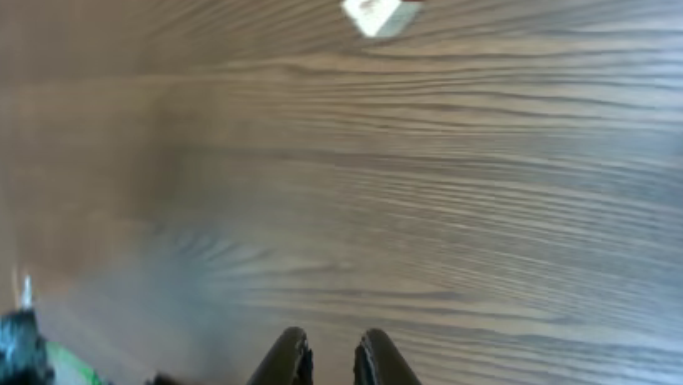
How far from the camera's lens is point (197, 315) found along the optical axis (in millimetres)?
585

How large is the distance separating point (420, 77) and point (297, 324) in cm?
24.9

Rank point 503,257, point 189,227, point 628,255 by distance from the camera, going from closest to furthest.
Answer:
point 628,255 → point 503,257 → point 189,227

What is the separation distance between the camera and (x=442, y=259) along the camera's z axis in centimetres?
36.4

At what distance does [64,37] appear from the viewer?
64.8 cm

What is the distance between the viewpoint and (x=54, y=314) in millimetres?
877

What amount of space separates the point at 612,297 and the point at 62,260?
29.79 inches

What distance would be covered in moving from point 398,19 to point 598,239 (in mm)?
168

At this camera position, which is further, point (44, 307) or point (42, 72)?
point (44, 307)

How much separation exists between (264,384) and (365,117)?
0.314 m

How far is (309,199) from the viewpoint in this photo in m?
0.432

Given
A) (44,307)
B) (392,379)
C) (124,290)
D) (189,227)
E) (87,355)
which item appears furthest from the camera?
(44,307)

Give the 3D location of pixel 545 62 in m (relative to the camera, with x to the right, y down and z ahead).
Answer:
(0.110, -0.070, 0.290)

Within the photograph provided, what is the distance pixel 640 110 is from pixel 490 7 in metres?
0.097

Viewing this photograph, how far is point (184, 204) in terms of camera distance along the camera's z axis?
0.553 metres

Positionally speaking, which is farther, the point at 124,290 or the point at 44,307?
the point at 44,307

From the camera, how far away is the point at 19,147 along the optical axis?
824 mm

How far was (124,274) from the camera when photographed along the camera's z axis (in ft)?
2.222

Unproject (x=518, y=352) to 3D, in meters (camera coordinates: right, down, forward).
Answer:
(0.110, 0.099, 0.344)

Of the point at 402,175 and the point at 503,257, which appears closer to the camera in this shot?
the point at 503,257

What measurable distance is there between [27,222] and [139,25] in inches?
19.96

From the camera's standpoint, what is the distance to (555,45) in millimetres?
284

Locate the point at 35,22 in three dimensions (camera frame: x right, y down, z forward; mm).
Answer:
(-406, -226, 692)
